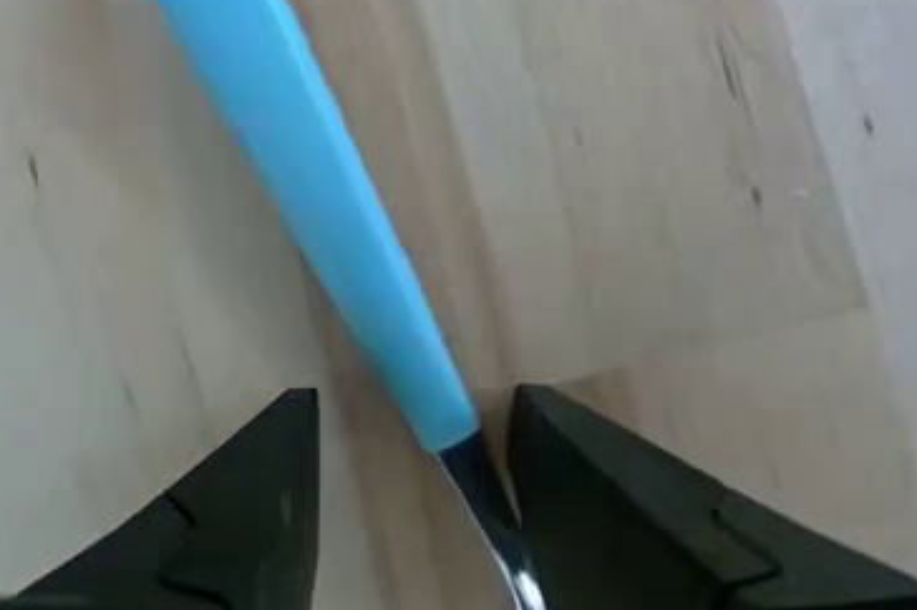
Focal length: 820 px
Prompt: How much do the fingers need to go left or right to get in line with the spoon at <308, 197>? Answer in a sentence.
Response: The lateral move that lines the hand up with the spoon at <308, 197> is 1.6cm left.

